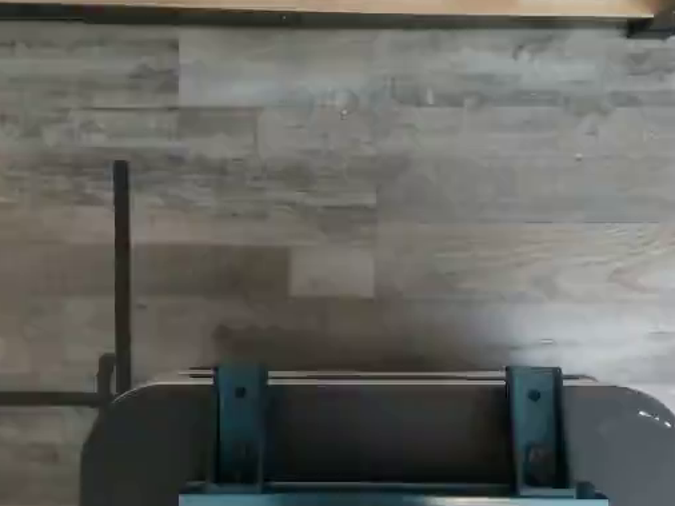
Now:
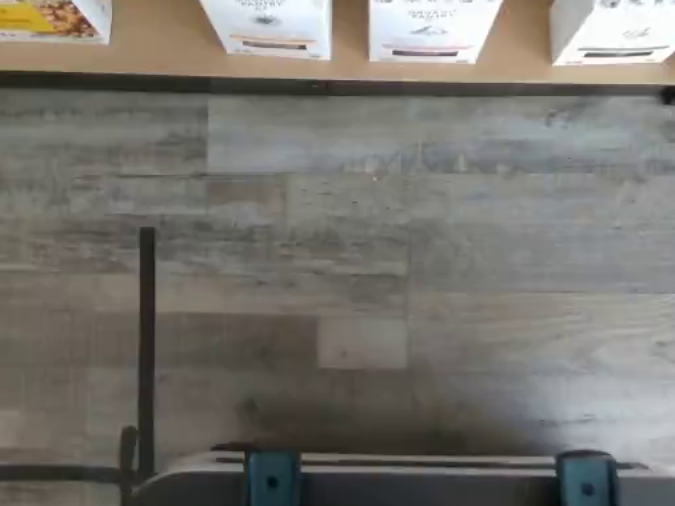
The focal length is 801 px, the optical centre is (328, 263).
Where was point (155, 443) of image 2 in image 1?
[132, 368]
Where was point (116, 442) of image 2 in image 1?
[94, 369]
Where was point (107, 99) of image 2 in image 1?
[78, 31]
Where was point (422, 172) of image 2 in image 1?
[391, 106]
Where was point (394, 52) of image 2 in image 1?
out of view
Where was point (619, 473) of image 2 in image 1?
[565, 382]
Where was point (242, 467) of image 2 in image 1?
[212, 381]
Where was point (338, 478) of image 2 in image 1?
[303, 390]
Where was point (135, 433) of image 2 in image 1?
[113, 359]
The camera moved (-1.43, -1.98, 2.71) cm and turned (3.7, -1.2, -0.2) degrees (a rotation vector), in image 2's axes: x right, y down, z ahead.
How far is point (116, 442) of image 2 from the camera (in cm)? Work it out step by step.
In image 1: (94, 369)
Lens distortion: small
Without the rotation = (94, 369) rotated by (-3.7, 1.2, 0.2) degrees = (109, 421)
Shift in y = 421 − 442 = -21 px
Pixels from centre = 421 − 263 = 158 px
Depth = (focal length × move down − pixels from centre × move ahead) / shift = (801 × (-1.98) − 158 × 2.71) / (-21) = (-1585.98 − 428.18) / (-21) = -2014.16 / (-21) = 95.9 cm
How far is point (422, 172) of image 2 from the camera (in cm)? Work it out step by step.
In image 1: (391, 106)
Lens distortion: small
Without the rotation = (391, 106) rotated by (-3.7, 1.2, 0.2) degrees = (408, 159)
Shift in x = 408 − 422 = -14 px
Pixels from centre = 408 − 328 = 80 px
Depth = (focal length × move right − pixels from centre × move ahead) / shift = (801 × (-1.43) − 80 × 2.71) / (-14) = (-1145.43 − 216.8) / (-14) = -1362.23 / (-14) = 97.3 cm
